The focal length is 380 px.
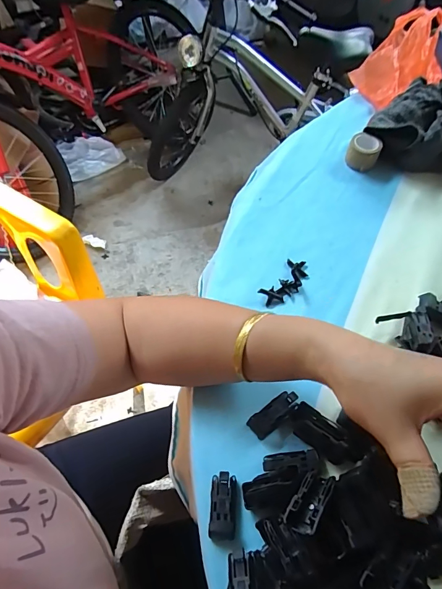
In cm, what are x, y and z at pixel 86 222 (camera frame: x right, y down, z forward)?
(-53.3, -26.3, 161.9)

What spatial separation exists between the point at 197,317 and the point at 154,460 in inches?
15.65

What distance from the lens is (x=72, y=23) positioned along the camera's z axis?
1579mm

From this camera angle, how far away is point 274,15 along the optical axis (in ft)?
3.776

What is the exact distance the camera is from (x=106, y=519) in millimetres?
531

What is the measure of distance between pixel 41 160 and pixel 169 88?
27.00 inches

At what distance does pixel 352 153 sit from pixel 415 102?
9.2 centimetres

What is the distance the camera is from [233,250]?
42.6cm

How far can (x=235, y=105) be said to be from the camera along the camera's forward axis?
2.159 metres

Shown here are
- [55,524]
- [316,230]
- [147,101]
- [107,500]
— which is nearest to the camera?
[55,524]

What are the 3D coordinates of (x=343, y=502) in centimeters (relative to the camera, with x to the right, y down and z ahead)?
(8.5, 14.5, 23.6)

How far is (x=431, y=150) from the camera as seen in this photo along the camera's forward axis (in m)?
0.474

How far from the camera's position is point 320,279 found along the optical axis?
1.322 ft

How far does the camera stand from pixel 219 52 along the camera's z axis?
4.517 ft

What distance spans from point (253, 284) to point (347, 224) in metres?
0.142

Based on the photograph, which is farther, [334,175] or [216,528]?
[334,175]

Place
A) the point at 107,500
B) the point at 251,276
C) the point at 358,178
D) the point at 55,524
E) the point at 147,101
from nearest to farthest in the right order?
1. the point at 55,524
2. the point at 251,276
3. the point at 358,178
4. the point at 107,500
5. the point at 147,101

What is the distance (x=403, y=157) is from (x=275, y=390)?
0.343m

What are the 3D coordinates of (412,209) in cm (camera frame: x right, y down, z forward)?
(22.5, -9.3, 46.2)

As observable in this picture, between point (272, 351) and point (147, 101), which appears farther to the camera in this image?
point (147, 101)

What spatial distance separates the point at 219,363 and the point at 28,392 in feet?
0.435

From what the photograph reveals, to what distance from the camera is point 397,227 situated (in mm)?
444

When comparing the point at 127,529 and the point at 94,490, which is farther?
the point at 94,490
